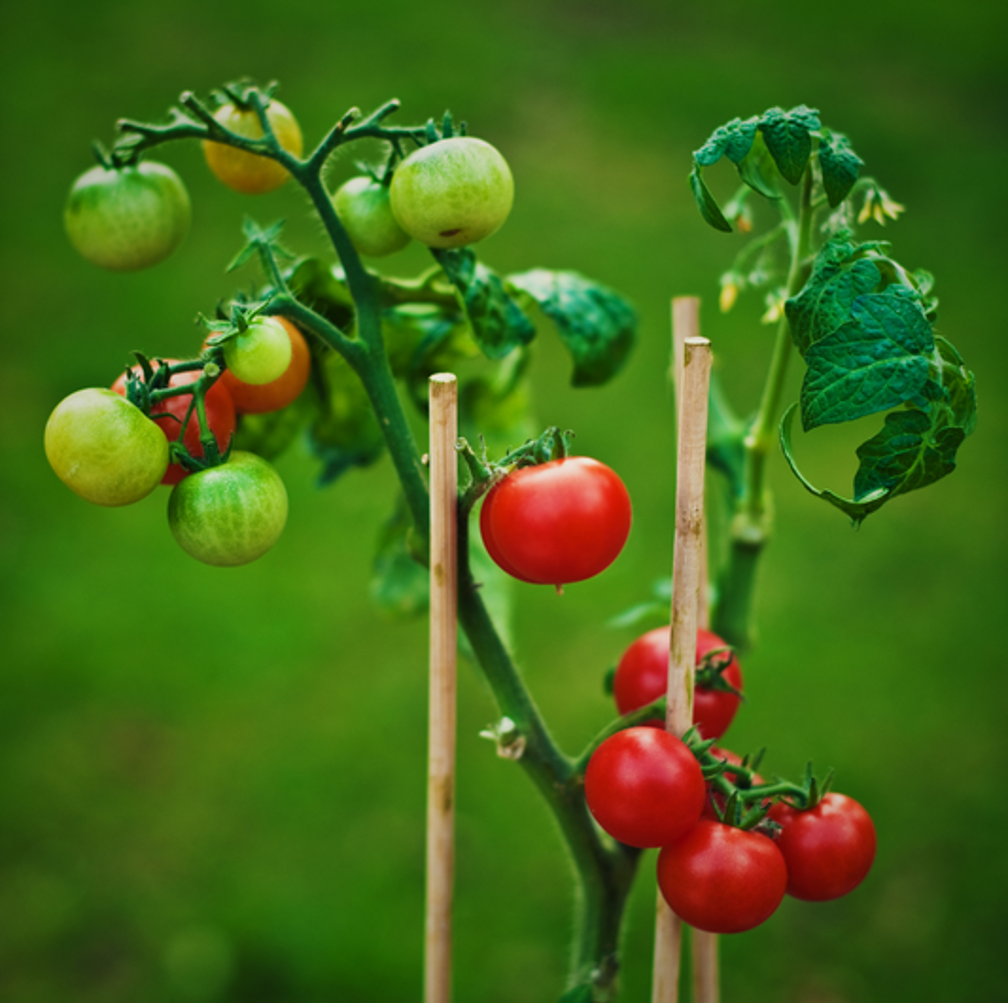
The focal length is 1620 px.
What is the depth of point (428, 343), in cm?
45.2
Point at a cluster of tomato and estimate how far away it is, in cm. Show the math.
Pixel: (254, 349)
Opposite edges: (95, 500), (451, 137)
Size in pixels = sqrt((451 - 95)^2 + (500 - 137)^2) = 508 px
Actual size: about 11.8 cm
Distance from the camera = focal length * actual size / size in pixels = 1620 * 11.8 / 508 = 37.6 cm
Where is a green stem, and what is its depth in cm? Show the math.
Pixel: (755, 457)
Opposite edges: (729, 642), (808, 169)
Size in pixels = sqrt((808 - 729)^2 + (642 - 169)^2) = 480 px
Actual size: about 13.6 cm
Distance from the camera = focal length * actual size / size in pixels = 1620 * 13.6 / 480 = 45.9 cm
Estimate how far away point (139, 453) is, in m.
0.360
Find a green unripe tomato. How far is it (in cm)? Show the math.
Pixel: (104, 447)
Opposite edges: (53, 411), (159, 483)
Size in pixels = sqrt((159 - 53)^2 + (483 - 411)^2) = 128 px
Actual size: about 2.8 cm
Distance from the camera = focal length * actual size / size in pixels = 1620 * 2.8 / 128 = 35.4 cm
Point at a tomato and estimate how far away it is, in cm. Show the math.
Pixel: (556, 521)
Opposite edges: (483, 538), (628, 504)
Size in pixels = sqrt((628 - 483)^2 + (538 - 504)^2) = 149 px
Actual size: about 3.4 cm
Distance from the camera = focal length * actual size / size in pixels = 1620 * 3.4 / 149 = 37.0 cm
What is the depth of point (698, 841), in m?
0.377
